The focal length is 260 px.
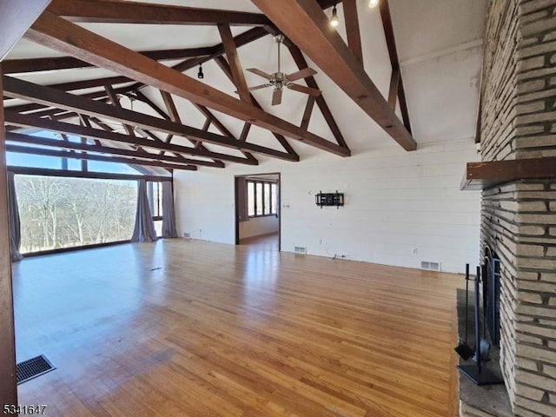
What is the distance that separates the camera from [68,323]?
3.21 m

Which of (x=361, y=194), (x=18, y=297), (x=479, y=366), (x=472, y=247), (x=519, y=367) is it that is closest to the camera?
(x=519, y=367)

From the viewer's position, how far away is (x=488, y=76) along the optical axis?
2.67 meters

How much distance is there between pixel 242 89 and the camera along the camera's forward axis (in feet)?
10.3

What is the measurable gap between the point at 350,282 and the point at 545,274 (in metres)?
3.47

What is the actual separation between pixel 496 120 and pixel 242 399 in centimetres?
293

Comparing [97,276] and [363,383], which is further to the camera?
[97,276]

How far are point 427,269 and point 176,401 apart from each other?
16.9 feet

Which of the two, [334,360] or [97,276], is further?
[97,276]

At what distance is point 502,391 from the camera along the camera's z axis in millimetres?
1610

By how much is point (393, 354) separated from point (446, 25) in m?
3.83

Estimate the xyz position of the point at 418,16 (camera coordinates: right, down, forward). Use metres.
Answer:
(1.72, -2.35, 3.20)

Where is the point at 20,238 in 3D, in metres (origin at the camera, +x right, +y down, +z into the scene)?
(-6.74, 0.78, 6.84)

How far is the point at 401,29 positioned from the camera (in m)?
3.39

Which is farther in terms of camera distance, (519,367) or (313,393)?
(313,393)

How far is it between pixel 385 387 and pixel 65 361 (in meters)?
2.86

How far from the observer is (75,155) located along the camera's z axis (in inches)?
266

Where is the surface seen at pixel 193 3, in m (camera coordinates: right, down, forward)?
(-0.87, -2.11, 2.68)

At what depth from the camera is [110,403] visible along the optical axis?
76.3 inches

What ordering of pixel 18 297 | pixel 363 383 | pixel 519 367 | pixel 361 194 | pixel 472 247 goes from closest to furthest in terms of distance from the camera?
pixel 519 367
pixel 363 383
pixel 18 297
pixel 472 247
pixel 361 194

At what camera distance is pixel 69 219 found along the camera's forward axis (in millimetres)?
7777

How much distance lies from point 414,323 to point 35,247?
9.26 m

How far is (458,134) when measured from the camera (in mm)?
4961
